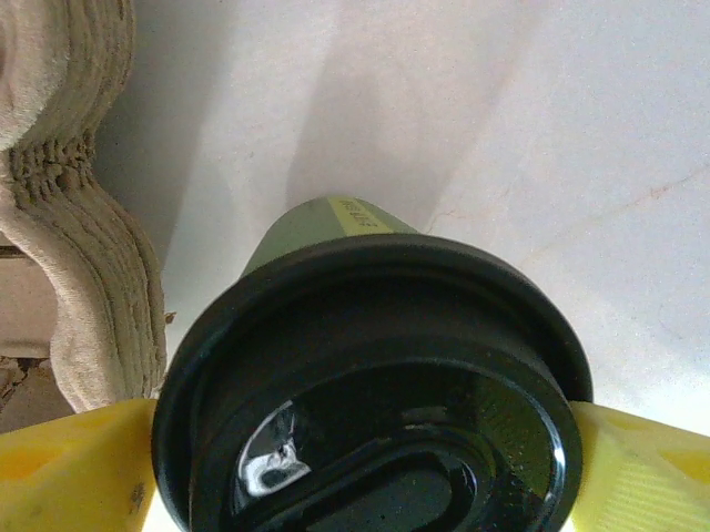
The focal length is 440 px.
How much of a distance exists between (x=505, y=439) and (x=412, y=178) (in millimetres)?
122

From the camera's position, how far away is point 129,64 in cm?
12.7

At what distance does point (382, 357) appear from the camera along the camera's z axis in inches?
2.66

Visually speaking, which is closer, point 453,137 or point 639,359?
point 453,137

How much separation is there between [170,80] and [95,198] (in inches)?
2.36

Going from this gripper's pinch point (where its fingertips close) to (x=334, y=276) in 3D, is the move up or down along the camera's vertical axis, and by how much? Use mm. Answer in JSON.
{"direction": "up", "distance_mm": 32}

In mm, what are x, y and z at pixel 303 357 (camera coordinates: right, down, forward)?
(-8, 14, 68)

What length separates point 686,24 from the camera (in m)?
0.16

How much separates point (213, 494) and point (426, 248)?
0.06 m

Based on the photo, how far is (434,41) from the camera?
0.16 m

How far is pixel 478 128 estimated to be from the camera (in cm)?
17.4

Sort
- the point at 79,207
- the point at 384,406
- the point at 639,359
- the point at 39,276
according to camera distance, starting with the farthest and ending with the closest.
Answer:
the point at 639,359 → the point at 39,276 → the point at 79,207 → the point at 384,406

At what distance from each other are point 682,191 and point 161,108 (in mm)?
219

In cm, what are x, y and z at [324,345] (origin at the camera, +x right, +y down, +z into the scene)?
(-0.4, 1.3, 6.9)

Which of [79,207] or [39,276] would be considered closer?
[79,207]

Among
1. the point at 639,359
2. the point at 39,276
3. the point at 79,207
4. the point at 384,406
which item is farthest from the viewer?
the point at 639,359

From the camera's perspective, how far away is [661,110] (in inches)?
6.84

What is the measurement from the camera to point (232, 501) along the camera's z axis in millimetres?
76

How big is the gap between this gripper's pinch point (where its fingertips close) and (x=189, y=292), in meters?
0.13

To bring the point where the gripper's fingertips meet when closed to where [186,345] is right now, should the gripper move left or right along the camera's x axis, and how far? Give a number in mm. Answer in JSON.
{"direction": "left", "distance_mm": 32}

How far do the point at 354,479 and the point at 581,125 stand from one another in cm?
16.5

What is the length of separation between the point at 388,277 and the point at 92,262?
3.47 inches

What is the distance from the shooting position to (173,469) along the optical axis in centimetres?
8.4

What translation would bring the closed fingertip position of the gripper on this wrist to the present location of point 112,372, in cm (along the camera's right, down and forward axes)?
(-7.0, -0.3, 3.0)

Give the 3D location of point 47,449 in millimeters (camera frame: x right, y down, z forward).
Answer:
(-50, 30, 70)

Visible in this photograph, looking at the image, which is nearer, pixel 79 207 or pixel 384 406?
pixel 384 406

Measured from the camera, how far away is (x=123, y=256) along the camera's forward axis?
132 mm
